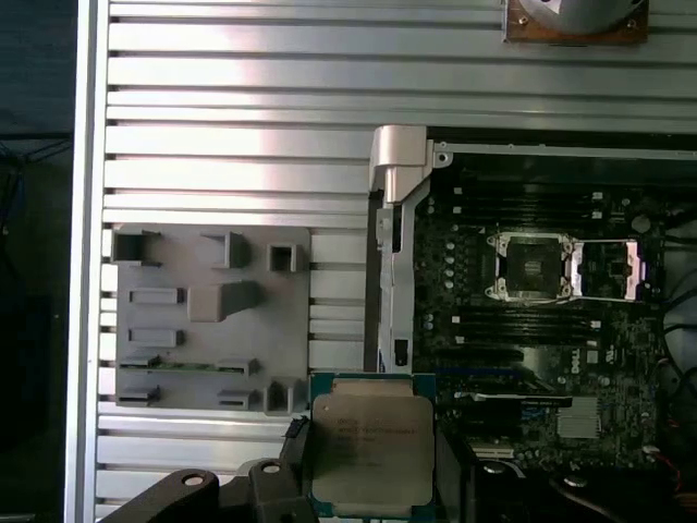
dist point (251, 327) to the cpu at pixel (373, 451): 0.354 m
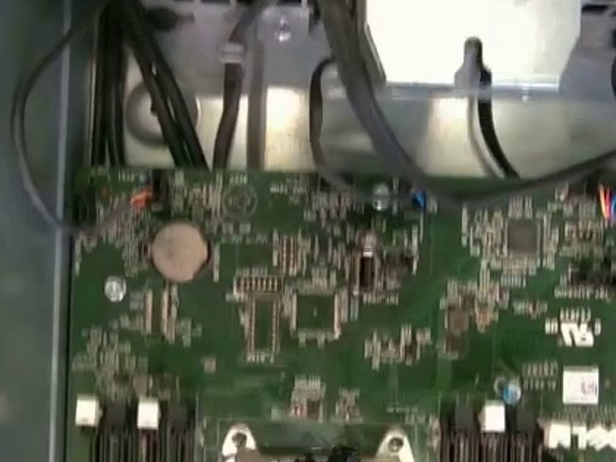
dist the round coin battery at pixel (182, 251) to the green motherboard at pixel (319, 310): 0.053 m
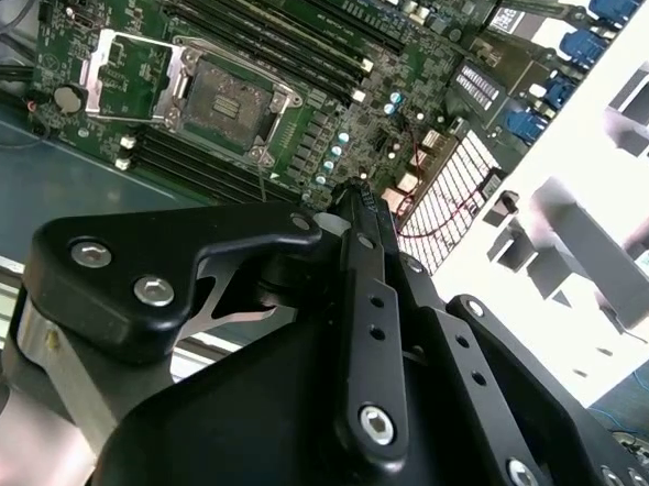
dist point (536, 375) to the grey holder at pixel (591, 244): 0.304 m
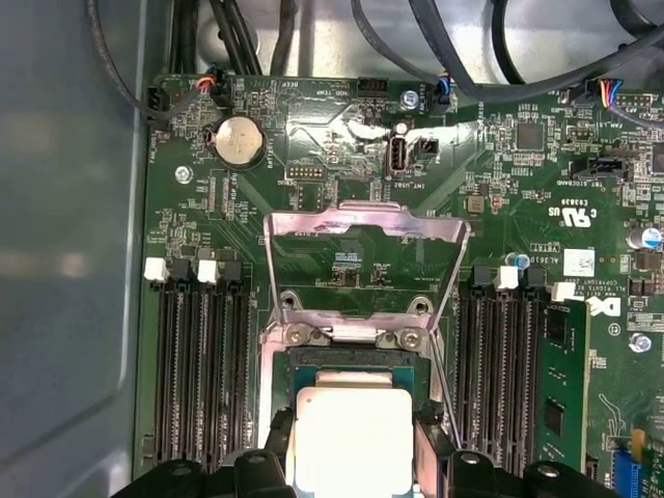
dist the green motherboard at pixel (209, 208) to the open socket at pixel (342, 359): 0.084 m
